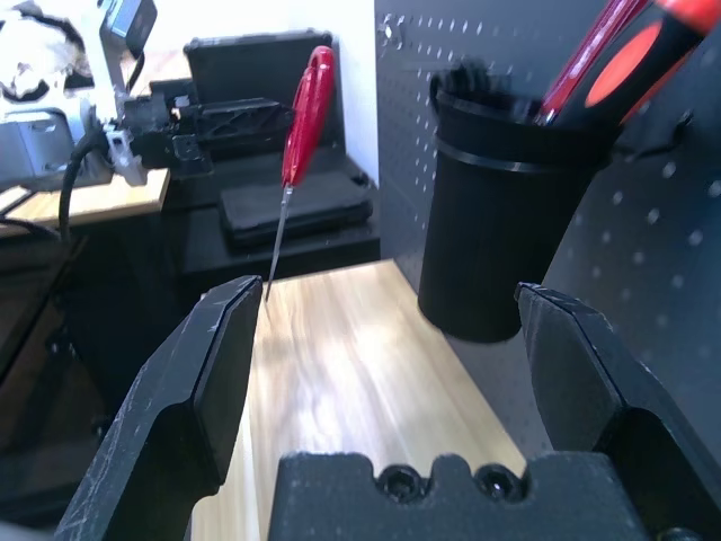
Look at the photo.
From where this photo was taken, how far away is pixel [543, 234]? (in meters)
0.20m.

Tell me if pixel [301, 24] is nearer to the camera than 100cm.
Nope.

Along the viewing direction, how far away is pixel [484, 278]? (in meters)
0.22m.

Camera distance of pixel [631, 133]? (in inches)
9in.

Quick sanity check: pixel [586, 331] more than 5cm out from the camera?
Yep.

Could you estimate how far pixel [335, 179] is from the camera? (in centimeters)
111cm.

